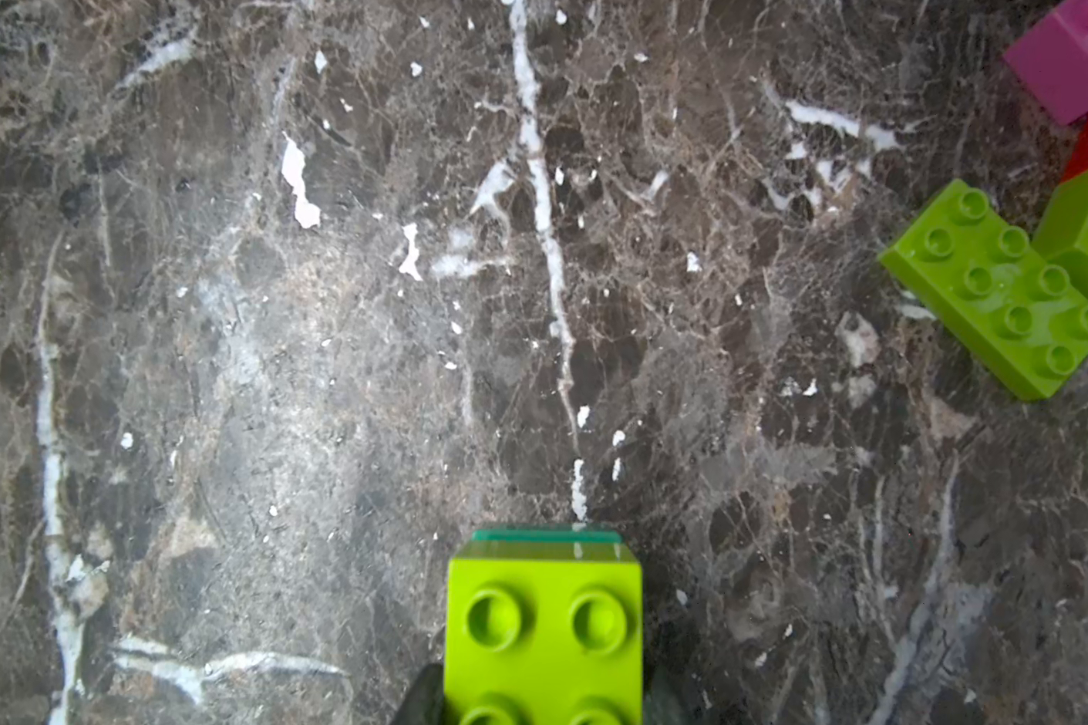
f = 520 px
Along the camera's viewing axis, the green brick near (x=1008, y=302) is 0.163 meters out.
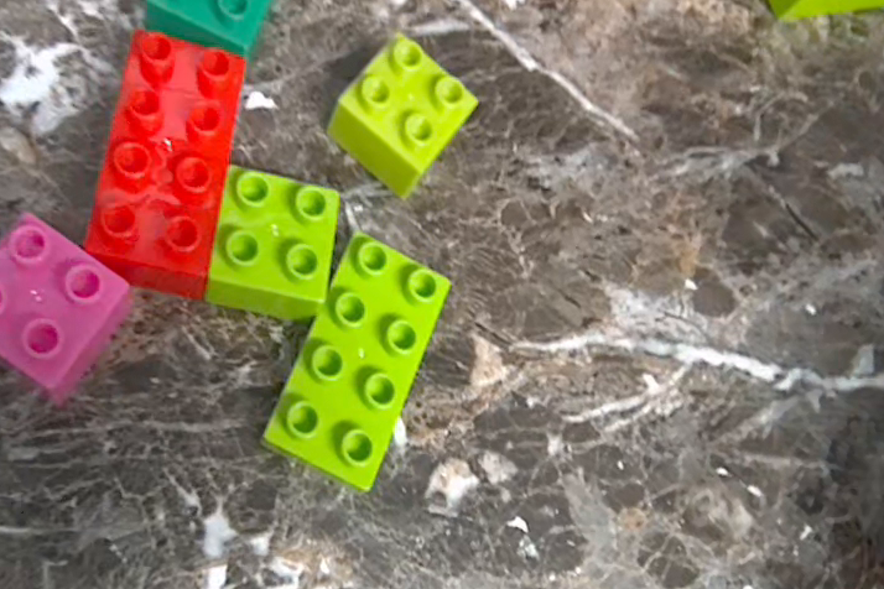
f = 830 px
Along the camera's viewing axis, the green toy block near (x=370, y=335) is 0.234 meters out.
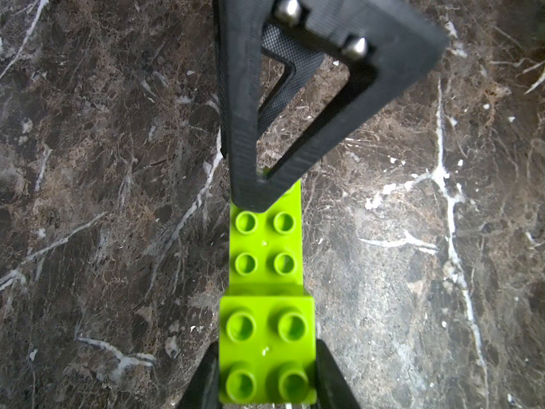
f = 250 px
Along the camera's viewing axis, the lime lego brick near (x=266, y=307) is 0.080 meters out.
